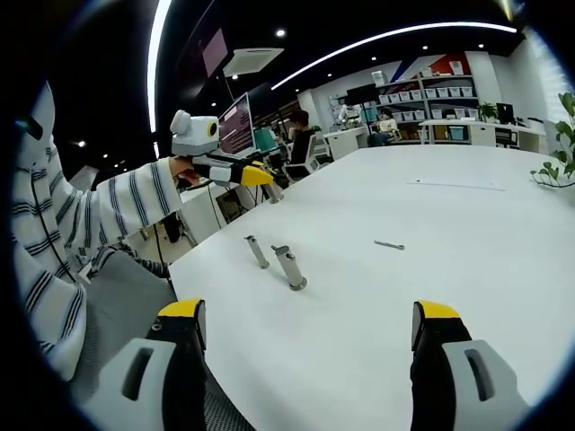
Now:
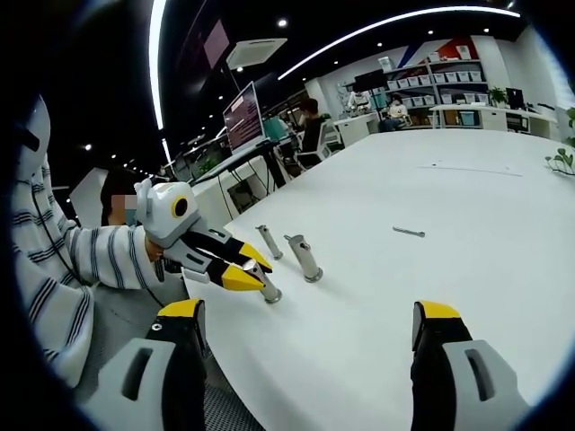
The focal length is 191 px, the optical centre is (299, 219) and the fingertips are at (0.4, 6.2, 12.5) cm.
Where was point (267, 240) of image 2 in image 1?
[254, 250]
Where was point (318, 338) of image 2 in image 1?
[303, 342]
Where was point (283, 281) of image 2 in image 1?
[268, 288]
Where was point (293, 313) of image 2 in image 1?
[279, 319]
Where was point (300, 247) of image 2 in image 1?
[286, 257]
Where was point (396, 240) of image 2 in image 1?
[378, 252]
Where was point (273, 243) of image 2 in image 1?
[260, 253]
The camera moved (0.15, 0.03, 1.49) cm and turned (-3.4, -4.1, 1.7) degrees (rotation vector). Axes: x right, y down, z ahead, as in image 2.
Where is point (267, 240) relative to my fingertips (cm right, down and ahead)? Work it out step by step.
In image 1: (254, 250)
Lens distortion: small
Corrected for the turn = (254, 250) rotated by (3.4, 4.1, -1.7) degrees = (269, 239)
Parallax in x = 269 − 267 = 2 px, too small to triangulate
Estimated depth ≈ 29.9 cm
Right of the camera = (x − centre x) × depth ÷ focal length = (267 − 299) × 29.9 ÷ 191 = -5.0 cm
Down from the camera = (y − centre y) × depth ÷ focal length = (240 − 219) × 29.9 ÷ 191 = 3.3 cm
From the fingertips = (right, down, depth) − fingertips = (-5.0, 3.3, 29.9) − (0.4, 6.2, 12.5) = (-5.4, -2.9, 17.4) cm
Would the fingertips close on that exact spot? no
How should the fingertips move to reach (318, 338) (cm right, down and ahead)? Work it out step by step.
In image 1: (303, 342)
Lens distortion: too large to triangulate
Estimated depth ≈ 16.7 cm
Right of the camera ≈ 1.9 cm
Down from the camera ≈ 12.2 cm
From the fingertips = (right, down, depth) − fingertips = (1.9, 12.2, 16.7) − (0.4, 6.2, 12.5) = (1.5, 6.0, 4.2) cm
Would the fingertips close on that exact spot? no
